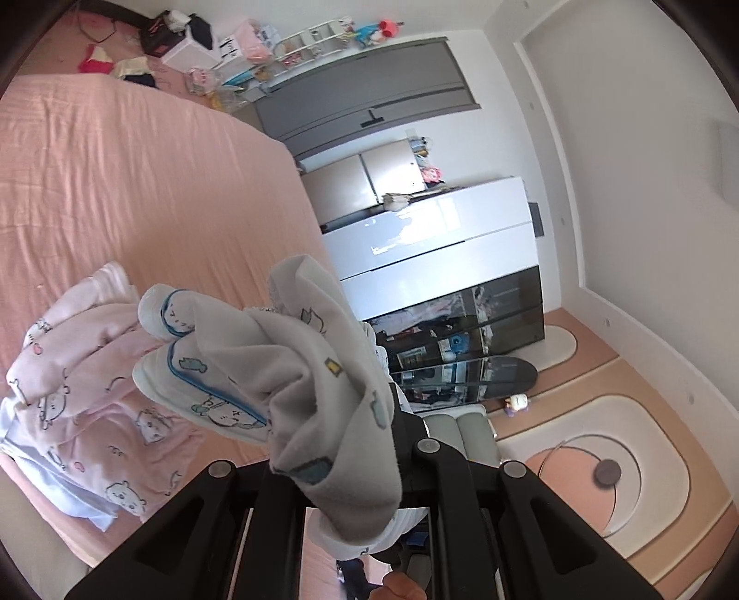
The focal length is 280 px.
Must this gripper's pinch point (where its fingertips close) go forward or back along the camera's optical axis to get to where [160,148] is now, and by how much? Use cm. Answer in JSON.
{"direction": "forward", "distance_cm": 20.3}

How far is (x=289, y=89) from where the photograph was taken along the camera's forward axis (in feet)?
5.83

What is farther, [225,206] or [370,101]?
[370,101]

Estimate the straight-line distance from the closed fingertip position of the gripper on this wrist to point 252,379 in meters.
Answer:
0.06

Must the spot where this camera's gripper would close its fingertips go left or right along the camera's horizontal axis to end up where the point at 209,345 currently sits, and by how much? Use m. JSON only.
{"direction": "left", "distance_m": 0.053}

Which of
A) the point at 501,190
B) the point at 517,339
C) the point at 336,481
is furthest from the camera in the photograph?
the point at 517,339

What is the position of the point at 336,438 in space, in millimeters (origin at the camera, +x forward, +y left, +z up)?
(69, 7, -32)

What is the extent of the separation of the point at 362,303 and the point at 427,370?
838 millimetres

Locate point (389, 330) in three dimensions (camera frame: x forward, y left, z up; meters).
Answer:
(2.240, -0.192, -0.119)

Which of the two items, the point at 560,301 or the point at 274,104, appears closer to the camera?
the point at 274,104

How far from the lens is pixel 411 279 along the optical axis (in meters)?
2.02

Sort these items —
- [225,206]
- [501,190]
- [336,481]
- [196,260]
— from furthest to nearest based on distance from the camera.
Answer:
[501,190] > [225,206] > [196,260] > [336,481]

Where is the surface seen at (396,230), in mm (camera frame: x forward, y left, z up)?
(1882, -218, 581)

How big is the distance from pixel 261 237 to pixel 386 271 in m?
1.39

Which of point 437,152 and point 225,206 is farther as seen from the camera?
point 437,152

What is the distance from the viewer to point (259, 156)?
780 mm

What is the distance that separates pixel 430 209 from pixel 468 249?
0.40 meters

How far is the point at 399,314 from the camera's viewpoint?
7.155ft

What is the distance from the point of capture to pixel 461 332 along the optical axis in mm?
2253

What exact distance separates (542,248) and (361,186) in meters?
1.84

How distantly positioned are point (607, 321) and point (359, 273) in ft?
7.26

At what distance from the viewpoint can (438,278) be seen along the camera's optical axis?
2011 millimetres

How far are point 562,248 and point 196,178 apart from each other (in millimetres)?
2935

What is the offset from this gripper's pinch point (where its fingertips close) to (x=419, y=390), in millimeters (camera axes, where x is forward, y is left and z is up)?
(2216, -466, -609)

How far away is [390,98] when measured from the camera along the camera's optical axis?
1.83 metres

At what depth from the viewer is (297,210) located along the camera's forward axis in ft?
3.44

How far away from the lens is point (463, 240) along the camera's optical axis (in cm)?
189.1
